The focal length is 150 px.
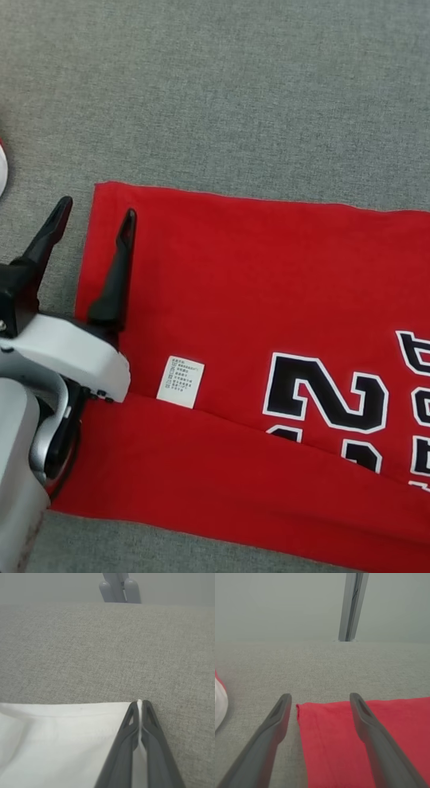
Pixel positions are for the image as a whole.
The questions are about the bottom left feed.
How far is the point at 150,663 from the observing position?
0.105 m

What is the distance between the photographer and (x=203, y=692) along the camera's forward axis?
0.261ft

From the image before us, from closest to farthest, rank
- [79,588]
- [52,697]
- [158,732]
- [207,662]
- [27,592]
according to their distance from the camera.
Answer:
[158,732]
[207,662]
[52,697]
[79,588]
[27,592]

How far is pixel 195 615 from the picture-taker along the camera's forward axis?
0.122 m

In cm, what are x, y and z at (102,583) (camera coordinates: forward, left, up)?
(43.3, 1.1, 26.7)

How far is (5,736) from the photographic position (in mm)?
112

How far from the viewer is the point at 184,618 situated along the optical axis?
123mm

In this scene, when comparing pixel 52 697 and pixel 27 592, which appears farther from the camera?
pixel 27 592

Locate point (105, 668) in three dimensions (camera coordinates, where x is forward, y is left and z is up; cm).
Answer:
(11.4, 0.1, 0.9)

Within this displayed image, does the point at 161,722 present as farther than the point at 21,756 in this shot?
No

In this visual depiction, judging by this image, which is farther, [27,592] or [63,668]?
[27,592]

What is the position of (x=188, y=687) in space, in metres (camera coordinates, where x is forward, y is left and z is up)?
(0.085, -0.050, -0.004)

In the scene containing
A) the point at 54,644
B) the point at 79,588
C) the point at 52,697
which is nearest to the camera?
the point at 52,697

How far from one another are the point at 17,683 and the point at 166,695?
121mm

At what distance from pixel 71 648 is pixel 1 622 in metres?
0.147

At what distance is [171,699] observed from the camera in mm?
84

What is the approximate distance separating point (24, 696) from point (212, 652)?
0.145 m

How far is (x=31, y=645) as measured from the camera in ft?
0.533

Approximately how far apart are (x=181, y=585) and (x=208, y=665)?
35.3cm

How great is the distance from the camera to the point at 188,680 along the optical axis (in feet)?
0.287

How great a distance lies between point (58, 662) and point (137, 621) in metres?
0.079

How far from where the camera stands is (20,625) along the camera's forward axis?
0.201m
